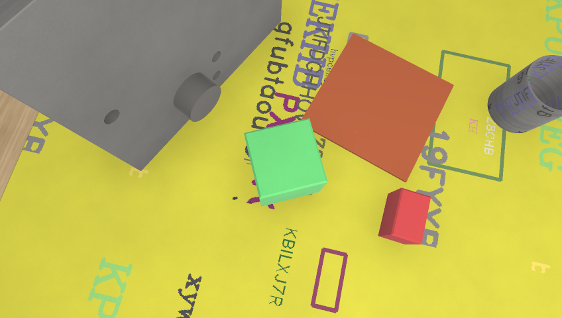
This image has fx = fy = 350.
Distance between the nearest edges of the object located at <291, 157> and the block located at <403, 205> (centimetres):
5.4
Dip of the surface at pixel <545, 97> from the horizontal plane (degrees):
89
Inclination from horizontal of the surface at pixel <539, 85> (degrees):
89
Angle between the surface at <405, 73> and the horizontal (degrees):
0
